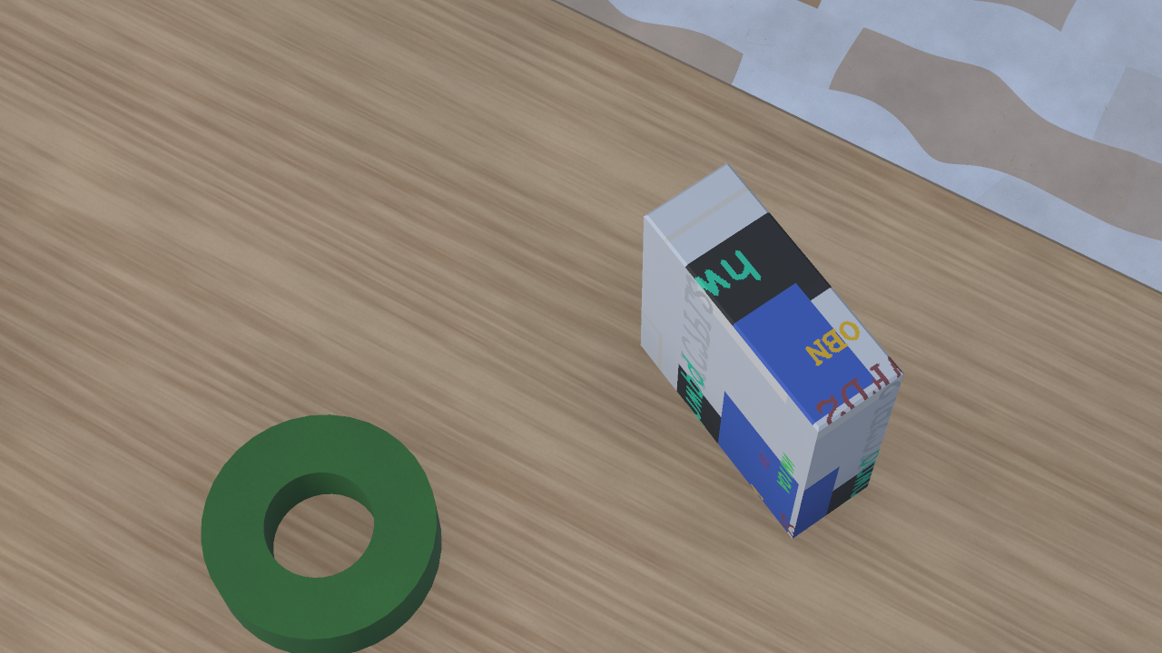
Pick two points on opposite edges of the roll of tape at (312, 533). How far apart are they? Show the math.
Actual size ≈ 6.9 cm
Endpoints: (201, 533), (440, 533)
Size in the image = 440 - 201 = 239 px
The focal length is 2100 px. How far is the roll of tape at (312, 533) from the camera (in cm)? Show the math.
Distance = focal length * actual size / size in the image = 2100 * 6.9 / 239 = 60.6 cm
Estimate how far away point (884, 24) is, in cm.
139.9
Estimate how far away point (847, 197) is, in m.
0.668
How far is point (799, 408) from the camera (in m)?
0.544
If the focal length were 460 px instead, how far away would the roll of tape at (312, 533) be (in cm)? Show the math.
Distance = focal length * actual size / size in the image = 460 * 6.9 / 239 = 13.3 cm
